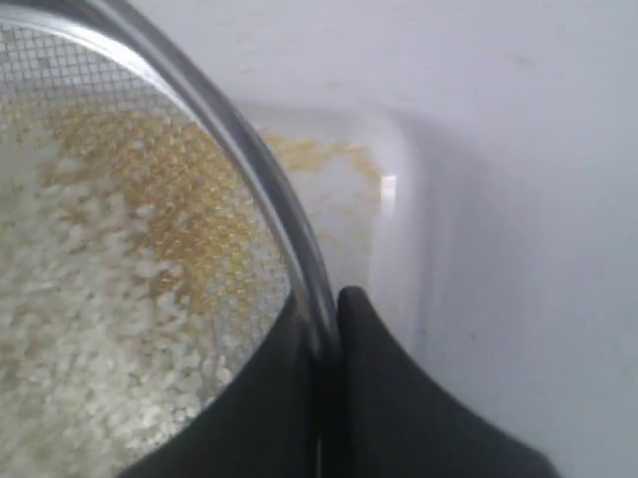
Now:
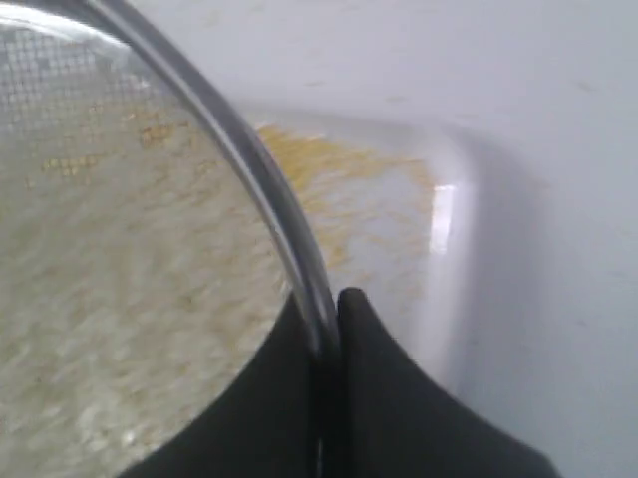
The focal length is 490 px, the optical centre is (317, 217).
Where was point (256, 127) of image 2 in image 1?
hidden
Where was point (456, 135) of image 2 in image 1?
[399, 123]
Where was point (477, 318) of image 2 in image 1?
[424, 308]
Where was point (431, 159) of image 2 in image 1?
[374, 148]
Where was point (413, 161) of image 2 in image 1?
[356, 151]
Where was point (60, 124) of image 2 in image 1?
out of view
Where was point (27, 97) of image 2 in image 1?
out of view
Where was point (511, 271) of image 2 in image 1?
[457, 260]
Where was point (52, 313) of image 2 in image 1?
out of view
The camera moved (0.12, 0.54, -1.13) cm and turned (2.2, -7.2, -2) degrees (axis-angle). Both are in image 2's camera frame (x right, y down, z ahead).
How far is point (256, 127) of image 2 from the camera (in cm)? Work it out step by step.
In image 1: hidden, so can't triangulate
Depth by eye ~ 22.3 cm
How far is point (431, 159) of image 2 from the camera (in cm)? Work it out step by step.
In image 1: (374, 148)
Lens distortion: small
With the camera's turn undone = (374, 148) rotated by (-2.2, 7.2, 2) degrees = (439, 169)
Disparity in y = 169 - 159 = 10 px
Pixels from centre = 169 - 217 = -48 px
Depth = (focal length * move down - pixels from centre * move ahead) / disparity = (490 * 0.54 - (-48) * (-1.13)) / 10 = (264.6 - 54.24) / 10 = 210.36 / 10 = 21.0 cm
